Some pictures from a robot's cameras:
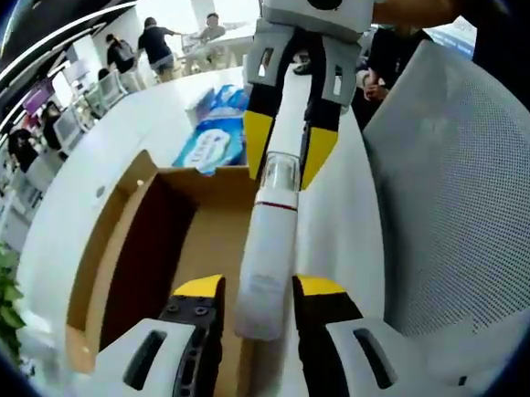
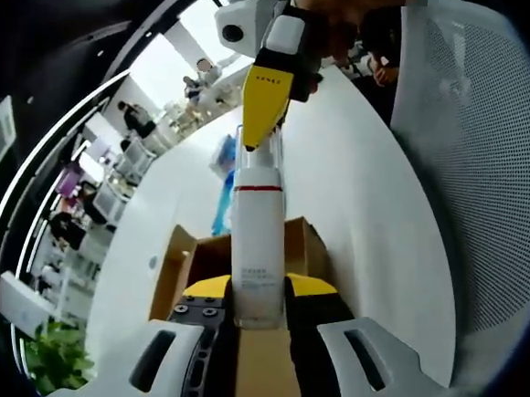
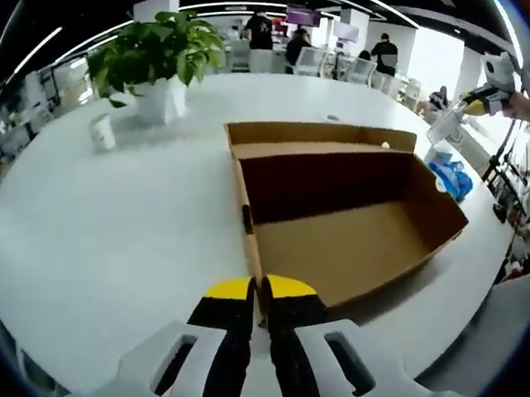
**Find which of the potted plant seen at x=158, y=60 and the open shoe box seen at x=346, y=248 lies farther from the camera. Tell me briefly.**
Probably the potted plant.

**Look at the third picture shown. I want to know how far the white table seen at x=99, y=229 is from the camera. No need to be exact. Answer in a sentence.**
It's roughly 0.22 m from the lens.

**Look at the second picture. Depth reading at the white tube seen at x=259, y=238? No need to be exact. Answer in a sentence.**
I'd say 0.10 m.

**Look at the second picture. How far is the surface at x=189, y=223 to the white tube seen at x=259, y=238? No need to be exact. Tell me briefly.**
Estimated: 0.39 m.

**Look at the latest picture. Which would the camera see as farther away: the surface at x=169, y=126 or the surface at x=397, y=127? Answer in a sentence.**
The surface at x=397, y=127 is the more distant one.

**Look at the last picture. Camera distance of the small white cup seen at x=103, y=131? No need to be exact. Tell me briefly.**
0.32 m from the camera.

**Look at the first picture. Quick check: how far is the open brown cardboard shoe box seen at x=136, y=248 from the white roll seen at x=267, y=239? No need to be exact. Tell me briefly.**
Straight line: 0.18 m.

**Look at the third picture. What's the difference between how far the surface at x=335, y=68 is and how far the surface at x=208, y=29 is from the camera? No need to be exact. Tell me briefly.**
2.51 m behind.

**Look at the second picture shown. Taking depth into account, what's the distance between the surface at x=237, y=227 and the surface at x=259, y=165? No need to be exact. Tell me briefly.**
Approximately 0.04 m.

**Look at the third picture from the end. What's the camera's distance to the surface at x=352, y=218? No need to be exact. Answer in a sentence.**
I'd estimate 0.26 m.

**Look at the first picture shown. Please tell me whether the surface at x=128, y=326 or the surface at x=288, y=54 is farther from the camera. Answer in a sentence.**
The farther one is the surface at x=128, y=326.

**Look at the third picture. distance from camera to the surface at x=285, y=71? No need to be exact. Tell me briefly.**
About 2.45 m from the camera.

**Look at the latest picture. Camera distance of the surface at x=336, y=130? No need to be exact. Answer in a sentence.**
The surface at x=336, y=130 sits about 0.36 m away.

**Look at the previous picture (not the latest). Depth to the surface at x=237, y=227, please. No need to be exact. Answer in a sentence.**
The camera is 0.10 m from the surface at x=237, y=227.

